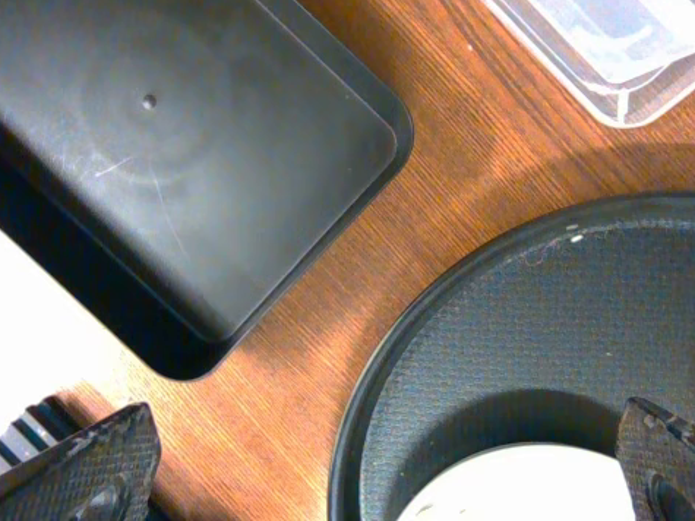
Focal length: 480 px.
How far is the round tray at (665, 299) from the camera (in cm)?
28.3
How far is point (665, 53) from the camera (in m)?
0.24
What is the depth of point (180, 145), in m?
0.27
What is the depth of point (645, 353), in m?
0.27
